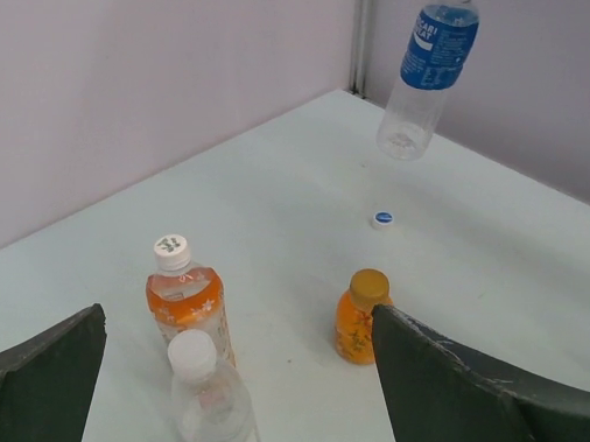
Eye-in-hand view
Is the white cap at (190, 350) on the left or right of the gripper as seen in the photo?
I'd say left.
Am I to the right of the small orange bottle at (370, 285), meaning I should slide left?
No.
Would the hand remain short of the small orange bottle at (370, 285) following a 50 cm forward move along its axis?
No.
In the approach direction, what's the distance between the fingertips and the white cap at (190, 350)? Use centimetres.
6.8 cm from the fingertips.
